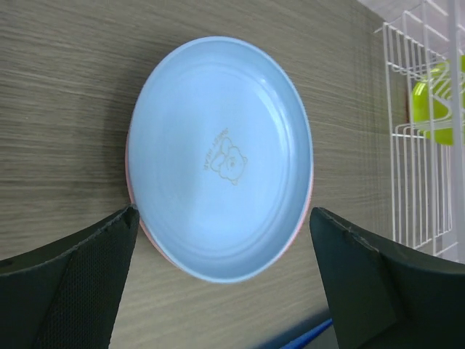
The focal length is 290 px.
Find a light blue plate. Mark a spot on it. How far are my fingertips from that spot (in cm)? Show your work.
Where the fingertips would meet: pixel (226, 211), depth ~ 14.9 cm
Light blue plate: pixel (220, 154), depth ~ 25.1 cm
Forward = object depth - fingertip depth = 25.1 - 14.9 = 10.2 cm
Right of the fingertips ~ -0.8 cm
Down from the fingertips ~ -3.7 cm
Total distance = sqrt(forward**2 + right**2 + down**2) = sqrt(10.2**2 + (-0.8)**2 + (-3.7)**2) = 10.9 cm
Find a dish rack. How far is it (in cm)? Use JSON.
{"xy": [425, 38], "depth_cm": 44.6}
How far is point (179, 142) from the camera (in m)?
0.225
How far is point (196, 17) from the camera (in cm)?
25.6
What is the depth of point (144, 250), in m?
0.224
